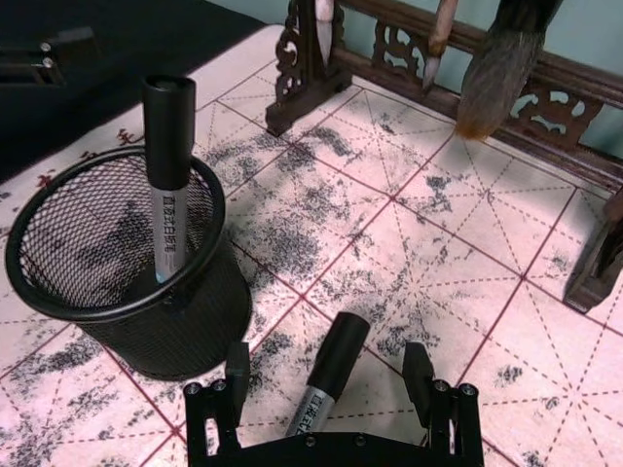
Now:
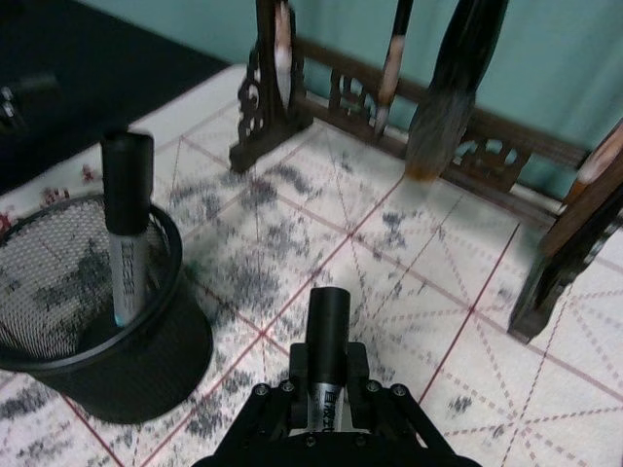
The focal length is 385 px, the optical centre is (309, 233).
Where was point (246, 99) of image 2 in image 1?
[284, 54]
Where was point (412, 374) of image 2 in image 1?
[459, 341]
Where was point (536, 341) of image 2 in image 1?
[596, 311]
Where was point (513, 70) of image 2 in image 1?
[581, 14]
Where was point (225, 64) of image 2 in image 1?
[261, 23]
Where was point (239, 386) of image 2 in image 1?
[280, 348]
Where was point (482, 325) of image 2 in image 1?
[534, 293]
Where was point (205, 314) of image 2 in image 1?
[244, 276]
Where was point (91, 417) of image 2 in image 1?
[135, 372]
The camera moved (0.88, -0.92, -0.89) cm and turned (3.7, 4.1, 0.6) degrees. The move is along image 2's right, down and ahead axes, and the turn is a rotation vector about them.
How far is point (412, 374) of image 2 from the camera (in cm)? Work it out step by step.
Same point in image 1: (459, 341)
Lens distortion: small
Corrected for the turn = (459, 341) rotated by (-3.7, -4.1, -0.6) degrees = (432, 364)
Shift in x = 432 - 412 = 20 px
Pixels from centre = 432 - 309 = 123 px
Depth = (focal length * move right - pixels from centre * move ahead) / shift = (385 * 0.88 - 123 * (-0.89)) / 20 = (338.8 - (-109.47)) / 20 = 448.27 / 20 = 22.4 cm
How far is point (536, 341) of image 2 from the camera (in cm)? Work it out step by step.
Same point in image 1: (596, 311)
Lens distortion: small
Corrected for the turn = (596, 311) rotated by (-3.7, -4.1, -0.6) degrees = (560, 330)
Shift in x = 560 - 536 = 24 px
Pixels from centre = 560 - 309 = 251 px
Depth = (focal length * move right - pixels from centre * move ahead) / shift = (385 * 0.88 - 251 * (-0.89)) / 24 = (338.8 - (-223.39)) / 24 = 562.19 / 24 = 23.4 cm
